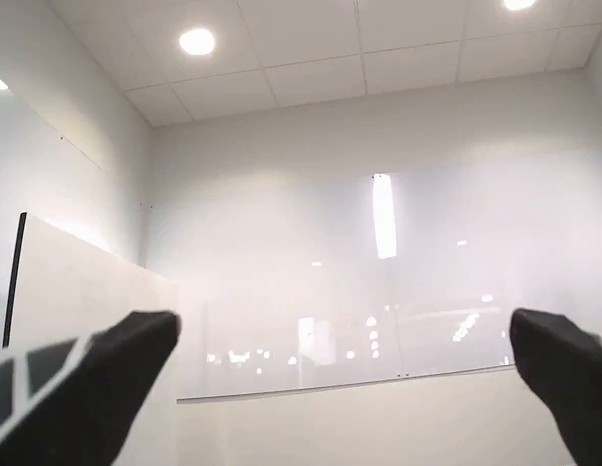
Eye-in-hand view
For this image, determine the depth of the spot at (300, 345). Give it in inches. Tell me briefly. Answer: The camera is separated from the spot at (300, 345) by 112.3 in.
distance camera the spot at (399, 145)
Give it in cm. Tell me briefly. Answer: The spot at (399, 145) sits 314.8 cm from the camera.
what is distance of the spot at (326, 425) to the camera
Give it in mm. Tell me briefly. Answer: Looking through the camera, the spot at (326, 425) is about 2679 mm away.
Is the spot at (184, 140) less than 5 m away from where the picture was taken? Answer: yes
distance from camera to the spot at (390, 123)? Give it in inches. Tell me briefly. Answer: The distance between the lens and the spot at (390, 123) is 126.7 in.
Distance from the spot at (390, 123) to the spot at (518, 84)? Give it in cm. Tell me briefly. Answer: Measured in 3D, the distance from the spot at (518, 84) to the spot at (390, 123) is 90.8 cm.
